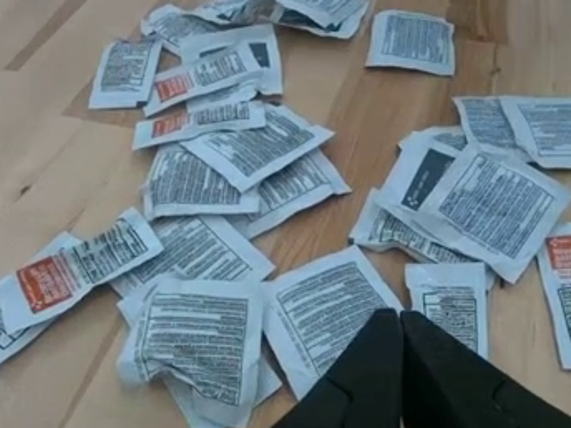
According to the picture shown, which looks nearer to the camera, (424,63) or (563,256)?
(563,256)

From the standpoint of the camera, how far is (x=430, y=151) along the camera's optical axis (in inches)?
9.23

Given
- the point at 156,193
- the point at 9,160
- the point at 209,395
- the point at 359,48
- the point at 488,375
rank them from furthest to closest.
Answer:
the point at 359,48
the point at 9,160
the point at 156,193
the point at 209,395
the point at 488,375

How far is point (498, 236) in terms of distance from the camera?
0.208 m

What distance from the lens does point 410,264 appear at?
0.207 metres

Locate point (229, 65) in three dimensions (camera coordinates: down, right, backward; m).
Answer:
(-0.079, -0.028, -0.294)

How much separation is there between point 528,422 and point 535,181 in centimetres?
17.9

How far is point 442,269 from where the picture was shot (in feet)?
0.670

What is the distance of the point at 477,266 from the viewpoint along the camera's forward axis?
0.668 ft

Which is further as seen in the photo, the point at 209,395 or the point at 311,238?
the point at 311,238

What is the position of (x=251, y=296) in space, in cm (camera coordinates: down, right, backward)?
(3.1, -1.2, -20.2)

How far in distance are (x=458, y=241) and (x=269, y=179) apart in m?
0.087

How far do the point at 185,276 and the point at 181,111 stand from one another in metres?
0.099

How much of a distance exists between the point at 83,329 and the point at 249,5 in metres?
0.208

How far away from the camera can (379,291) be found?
0.661 feet

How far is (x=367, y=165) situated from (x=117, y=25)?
187mm

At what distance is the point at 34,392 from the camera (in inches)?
7.65

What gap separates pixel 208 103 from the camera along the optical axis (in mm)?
278

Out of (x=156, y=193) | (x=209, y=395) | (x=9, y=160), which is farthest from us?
(x=9, y=160)

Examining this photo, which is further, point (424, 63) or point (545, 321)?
point (424, 63)

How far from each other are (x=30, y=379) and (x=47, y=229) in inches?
2.70

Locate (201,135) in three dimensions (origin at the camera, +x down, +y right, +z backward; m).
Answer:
(-0.036, -0.038, -0.256)

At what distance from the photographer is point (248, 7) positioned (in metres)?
0.323
